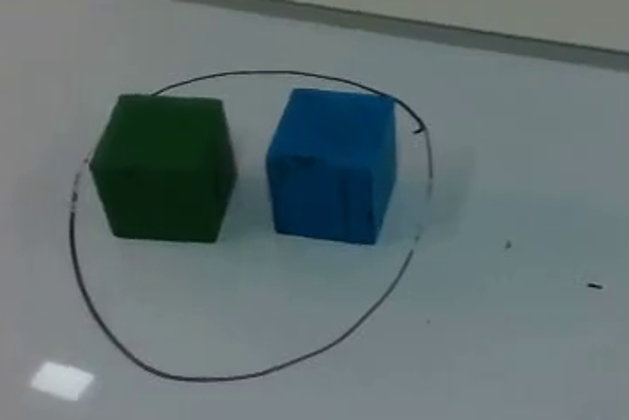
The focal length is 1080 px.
[INFO] sensor-to-green cube at (163, 167) distance: 47.8 cm
[INFO] required jaw opening for the green cube at (163, 167): 6.9 cm
[INFO] distance camera to the blue cube at (332, 155): 47.7 cm
